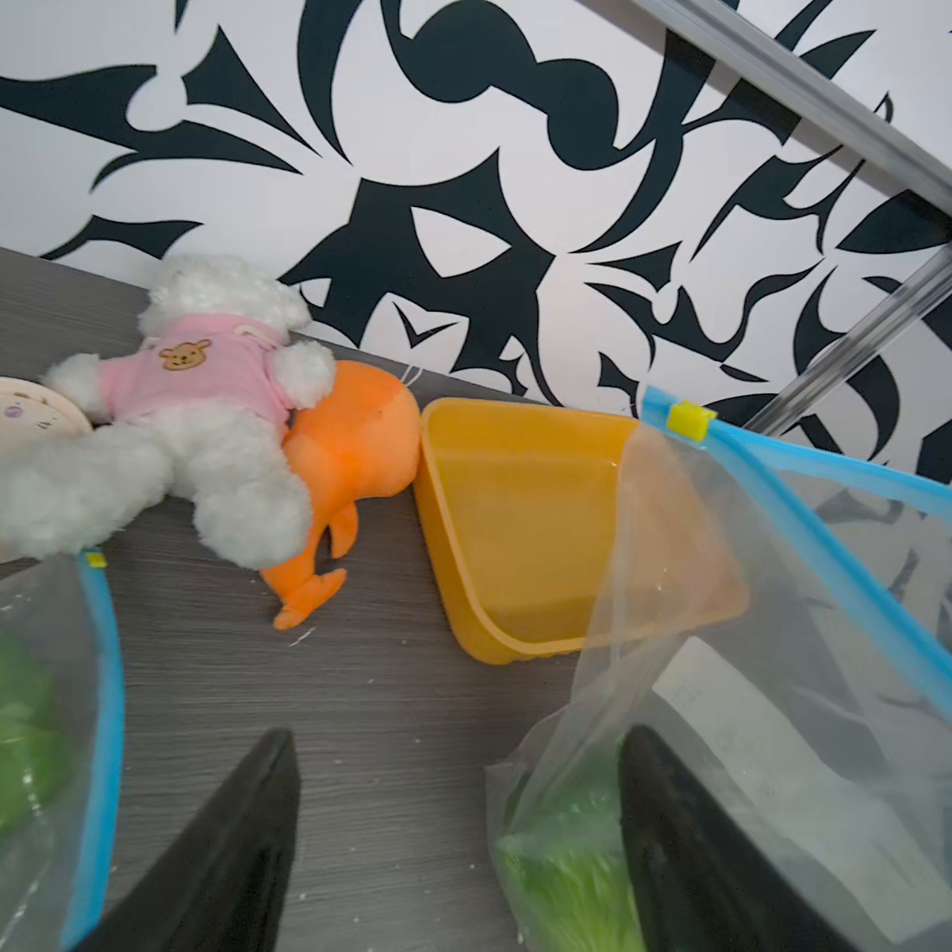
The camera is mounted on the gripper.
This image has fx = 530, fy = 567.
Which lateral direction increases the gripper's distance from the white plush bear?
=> Right.
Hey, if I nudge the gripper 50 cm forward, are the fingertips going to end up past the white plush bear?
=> Yes.
